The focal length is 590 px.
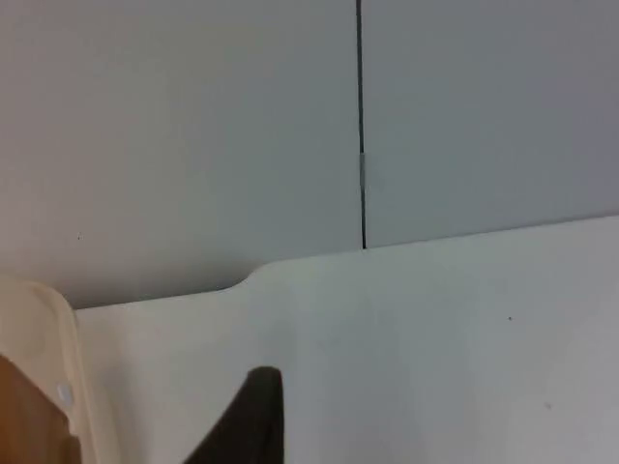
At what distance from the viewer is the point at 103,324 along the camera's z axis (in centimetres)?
63.5

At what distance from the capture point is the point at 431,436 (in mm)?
521

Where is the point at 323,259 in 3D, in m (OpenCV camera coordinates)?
(0.017, 0.012, 0.660)

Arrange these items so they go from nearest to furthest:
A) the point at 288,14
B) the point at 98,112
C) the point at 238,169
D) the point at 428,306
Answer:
the point at 288,14 → the point at 98,112 → the point at 238,169 → the point at 428,306

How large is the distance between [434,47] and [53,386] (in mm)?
378

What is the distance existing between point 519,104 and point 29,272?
514 millimetres

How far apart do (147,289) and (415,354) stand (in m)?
0.309

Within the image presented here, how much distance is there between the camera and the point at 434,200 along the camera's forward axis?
604 millimetres

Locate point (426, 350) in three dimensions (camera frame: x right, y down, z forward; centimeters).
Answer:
(11.5, 9.9, 57.5)

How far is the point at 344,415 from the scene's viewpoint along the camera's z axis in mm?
542

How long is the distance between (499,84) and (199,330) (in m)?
0.373

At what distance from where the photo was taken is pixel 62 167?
52.0 cm

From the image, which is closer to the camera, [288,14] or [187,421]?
[288,14]

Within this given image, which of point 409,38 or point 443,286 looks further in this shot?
point 443,286

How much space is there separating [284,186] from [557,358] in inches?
11.95

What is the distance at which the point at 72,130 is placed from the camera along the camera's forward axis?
19.29 inches

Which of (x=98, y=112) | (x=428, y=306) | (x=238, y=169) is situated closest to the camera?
(x=98, y=112)

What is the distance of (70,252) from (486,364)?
1.408ft

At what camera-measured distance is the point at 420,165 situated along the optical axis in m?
0.563

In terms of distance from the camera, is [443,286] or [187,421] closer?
[187,421]

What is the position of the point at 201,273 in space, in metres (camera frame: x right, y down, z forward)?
(-0.120, 0.027, 0.660)

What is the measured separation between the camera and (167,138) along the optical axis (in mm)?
506

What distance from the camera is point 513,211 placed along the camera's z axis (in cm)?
63.2
